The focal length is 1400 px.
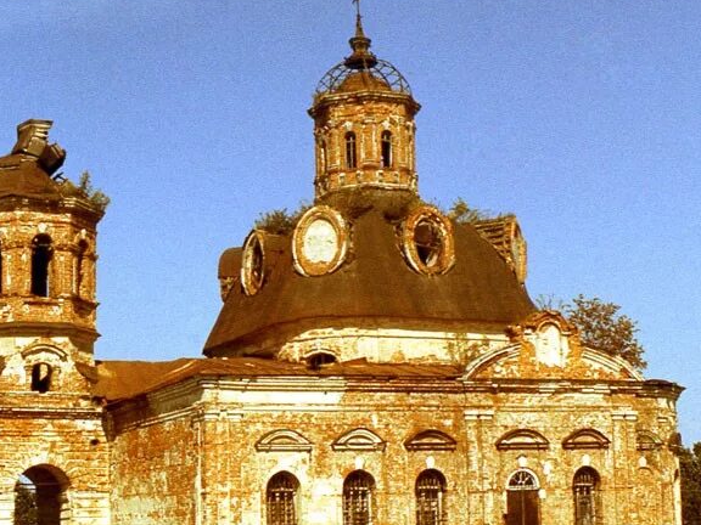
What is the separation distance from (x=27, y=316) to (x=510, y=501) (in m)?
11.8

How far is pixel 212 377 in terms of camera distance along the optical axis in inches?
1069

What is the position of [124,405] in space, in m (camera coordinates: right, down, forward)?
(-5.05, 3.20, 31.06)

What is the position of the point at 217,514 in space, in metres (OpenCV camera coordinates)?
(-2.59, 4.91, 27.00)

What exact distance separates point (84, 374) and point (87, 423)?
1172mm

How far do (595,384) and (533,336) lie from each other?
1.75m

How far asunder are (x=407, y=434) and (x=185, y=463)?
4.59m

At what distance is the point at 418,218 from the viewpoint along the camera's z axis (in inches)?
1297

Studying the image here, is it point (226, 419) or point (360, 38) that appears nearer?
point (226, 419)

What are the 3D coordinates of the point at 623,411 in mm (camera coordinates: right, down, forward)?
(5981, 3265, 30622)

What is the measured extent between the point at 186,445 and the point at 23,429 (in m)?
4.93

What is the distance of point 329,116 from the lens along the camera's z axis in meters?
36.5

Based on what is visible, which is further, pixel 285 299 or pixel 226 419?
pixel 285 299

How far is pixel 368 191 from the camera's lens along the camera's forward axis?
3559cm

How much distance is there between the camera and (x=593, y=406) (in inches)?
1194

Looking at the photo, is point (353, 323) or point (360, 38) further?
point (360, 38)

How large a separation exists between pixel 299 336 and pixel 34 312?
20.4 feet

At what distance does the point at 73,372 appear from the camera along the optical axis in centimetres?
3183

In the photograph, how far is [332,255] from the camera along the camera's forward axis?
32.2 m

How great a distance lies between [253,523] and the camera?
2728 centimetres

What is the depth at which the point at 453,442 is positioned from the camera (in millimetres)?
29187
